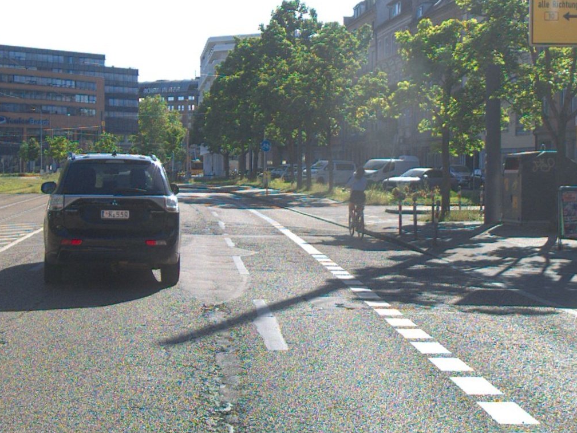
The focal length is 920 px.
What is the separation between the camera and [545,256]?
1692cm

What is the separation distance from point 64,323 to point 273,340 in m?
2.23

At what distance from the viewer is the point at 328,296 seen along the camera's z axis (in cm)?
1155

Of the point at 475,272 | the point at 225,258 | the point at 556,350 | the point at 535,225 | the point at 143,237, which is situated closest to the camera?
the point at 556,350

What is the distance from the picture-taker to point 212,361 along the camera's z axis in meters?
7.58

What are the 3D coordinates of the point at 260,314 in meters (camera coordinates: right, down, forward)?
(-0.31, 0.98, 9.86)

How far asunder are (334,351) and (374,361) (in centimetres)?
36

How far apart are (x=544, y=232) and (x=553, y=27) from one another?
5525 mm

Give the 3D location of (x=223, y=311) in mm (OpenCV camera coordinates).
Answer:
(-721, 1000, 10215)

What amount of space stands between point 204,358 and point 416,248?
40.2 ft

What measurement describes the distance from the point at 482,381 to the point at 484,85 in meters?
22.0

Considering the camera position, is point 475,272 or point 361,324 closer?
point 361,324

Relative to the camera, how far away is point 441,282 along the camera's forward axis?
13318 millimetres

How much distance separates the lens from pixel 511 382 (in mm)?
6890

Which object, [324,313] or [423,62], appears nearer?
[324,313]

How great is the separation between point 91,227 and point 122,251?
0.46m

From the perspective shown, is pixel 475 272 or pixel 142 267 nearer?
pixel 142 267

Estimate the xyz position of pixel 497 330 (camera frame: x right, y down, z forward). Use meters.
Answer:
(2.00, 1.04, 9.10)

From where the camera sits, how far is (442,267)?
15636mm

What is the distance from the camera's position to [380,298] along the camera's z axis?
11412 millimetres

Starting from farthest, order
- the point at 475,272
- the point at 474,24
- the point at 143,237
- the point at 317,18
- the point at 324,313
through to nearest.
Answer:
the point at 317,18, the point at 474,24, the point at 475,272, the point at 143,237, the point at 324,313

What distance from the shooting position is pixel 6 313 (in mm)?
9660

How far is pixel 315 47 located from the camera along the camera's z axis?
48.5 m
